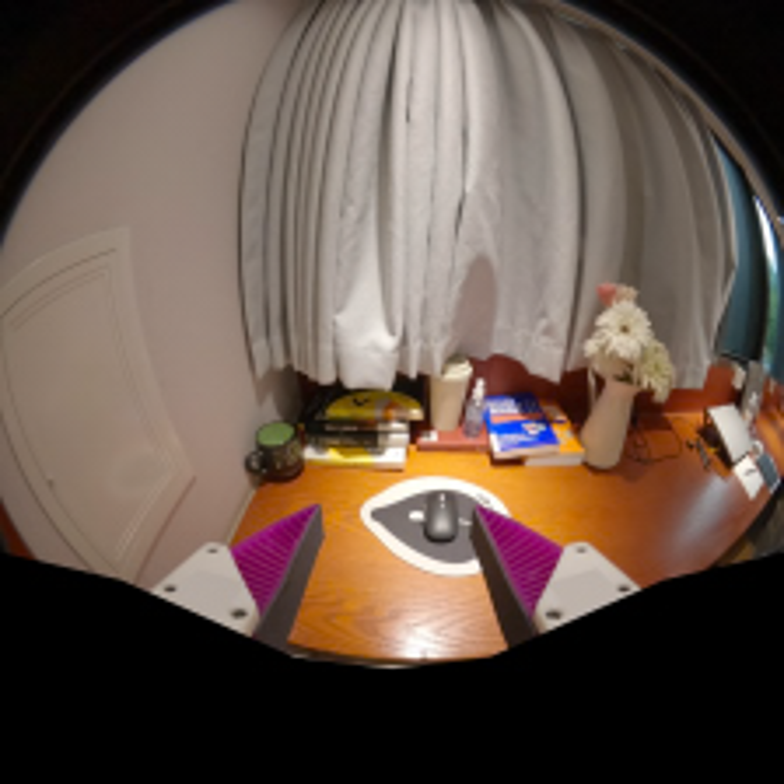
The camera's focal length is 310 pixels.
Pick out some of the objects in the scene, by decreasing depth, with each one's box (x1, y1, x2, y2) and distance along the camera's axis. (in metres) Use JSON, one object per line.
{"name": "yellow black book", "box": [301, 382, 424, 434], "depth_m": 0.667}
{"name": "blue book", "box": [483, 392, 560, 458], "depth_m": 0.653}
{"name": "clear plastic bottle", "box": [462, 378, 483, 438], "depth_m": 0.632}
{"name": "white paper cup", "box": [430, 357, 472, 430], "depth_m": 0.627}
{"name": "orange book", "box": [525, 399, 584, 466], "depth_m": 0.585}
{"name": "white flower vase", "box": [581, 378, 640, 469], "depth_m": 0.551}
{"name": "dark green mug", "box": [245, 420, 304, 480], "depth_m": 0.537}
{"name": "gray mouse pad", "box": [371, 490, 476, 564], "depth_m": 0.504}
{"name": "black computer mouse", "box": [424, 490, 458, 542], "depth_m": 0.489}
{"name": "white flower", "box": [592, 350, 630, 382], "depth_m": 0.475}
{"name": "white flower", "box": [616, 284, 637, 301], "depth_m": 0.428}
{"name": "white flower", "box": [584, 301, 654, 364], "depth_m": 0.423}

